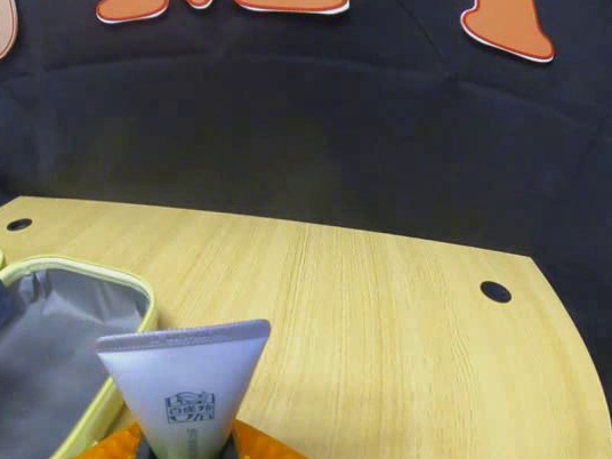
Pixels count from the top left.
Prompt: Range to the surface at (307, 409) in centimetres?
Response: 30 cm

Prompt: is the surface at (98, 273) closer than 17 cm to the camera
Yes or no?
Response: No

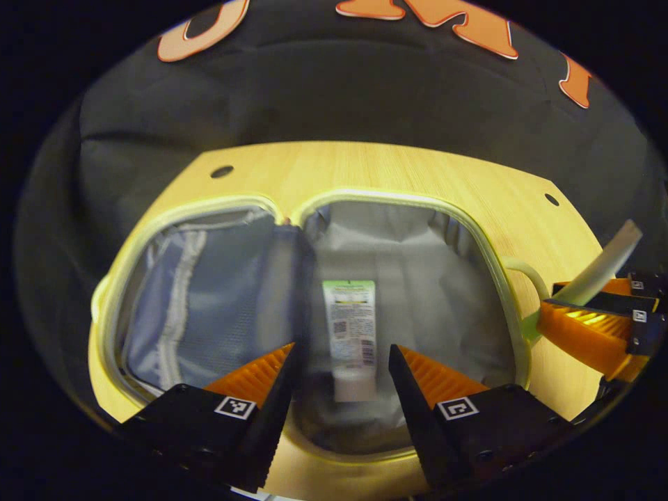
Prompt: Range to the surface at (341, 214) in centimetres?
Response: 28 cm

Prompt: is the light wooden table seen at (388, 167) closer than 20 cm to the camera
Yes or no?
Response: No

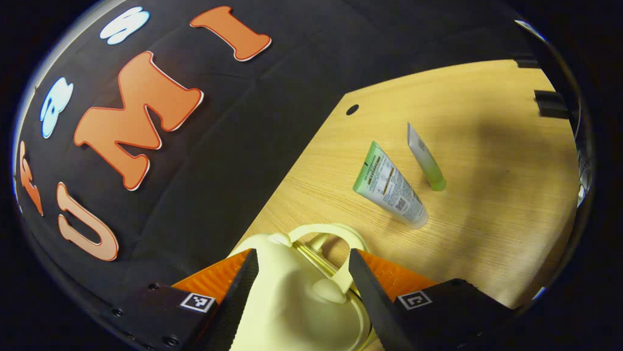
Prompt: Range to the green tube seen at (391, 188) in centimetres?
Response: 18 cm

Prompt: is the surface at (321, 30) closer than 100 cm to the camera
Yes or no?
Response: Yes

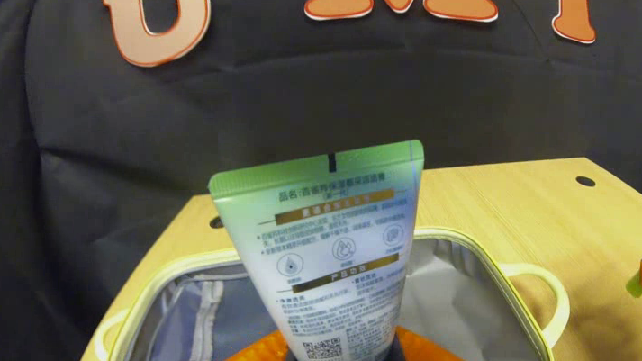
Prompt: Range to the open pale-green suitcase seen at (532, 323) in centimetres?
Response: 17 cm

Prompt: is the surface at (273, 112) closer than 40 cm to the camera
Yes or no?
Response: No

